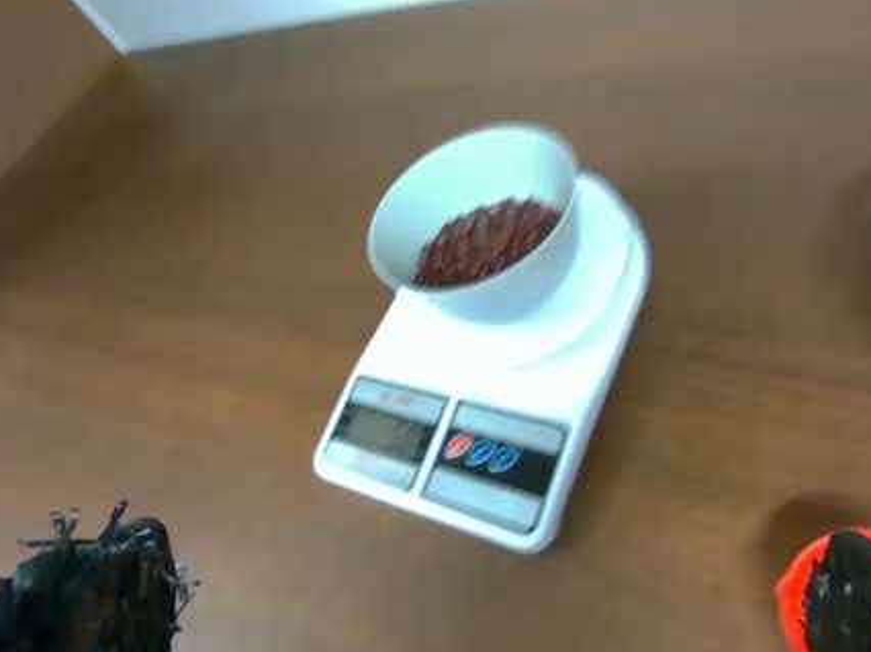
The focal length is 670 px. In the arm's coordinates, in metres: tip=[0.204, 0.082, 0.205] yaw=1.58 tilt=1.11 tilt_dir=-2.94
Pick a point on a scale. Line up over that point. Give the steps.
Scale: at (463, 417)
Spot straight below the gripper: below the picture
Error right in the picture ≈ -0.100 m
Error up in the picture ≈ 0.143 m
Picture right, in the arm's axes = (cos(yaw), sin(yaw)) = (cos(1.58), sin(1.58)) = (-0.009, 1.000)
Picture up, in the arm's axes = (-sin(yaw), cos(yaw)) = (-1.000, -0.009)
Move = error right · picture right + error up · picture up = -0.100 · (-0.009, 1.000) + 0.143 · (-1.000, -0.009) = (-0.142, -0.101) m
Goal = tip + move = (0.204, 0.082) + (-0.142, -0.101) = (0.062, -0.019) m
Distance to move = √((-0.142)² + (-0.101)²) = 0.174 m
Lined up before the move (within 0.02 m)? 0.174 ≥ 0.02, so no
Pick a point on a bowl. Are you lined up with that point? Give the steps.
Bowl: at (503, 162)
Spot straight below the gripper: below the picture
Error right in the picture ≈ -0.059 m
Error up in the picture ≈ 0.283 m
Picture right, in the arm's axes = (cos(yaw), sin(yaw)) = (cos(1.58), sin(1.58)) = (-0.009, 1.000)
Picture up, in the arm's axes = (-sin(yaw), cos(yaw)) = (-1.000, -0.009)
Move = error right · picture right + error up · picture up = -0.059 · (-0.009, 1.000) + 0.283 · (-1.000, -0.009) = (-0.282, -0.062) m
Goal = tip + move = (0.204, 0.082) + (-0.282, -0.062) = (-0.078, 0.020) m
Distance to move = √((-0.282)² + (-0.062)²) = 0.289 m
Lined up (within 0.02 m)? 0.289 ≥ 0.02, so no
